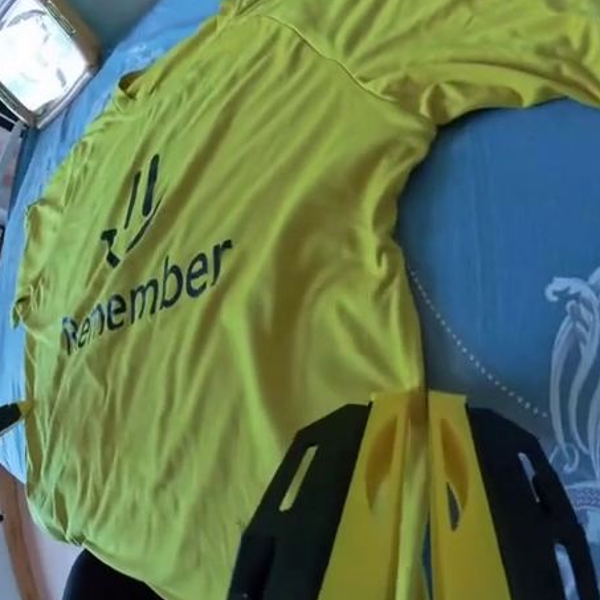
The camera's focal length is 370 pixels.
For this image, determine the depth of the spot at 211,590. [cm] roughly 25 cm
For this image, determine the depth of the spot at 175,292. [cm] roughly 37 cm
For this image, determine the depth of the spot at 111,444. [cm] roughly 40 cm
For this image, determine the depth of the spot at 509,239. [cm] roughly 20 cm
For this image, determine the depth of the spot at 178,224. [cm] roughly 40 cm
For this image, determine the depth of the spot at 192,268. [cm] roughly 36 cm
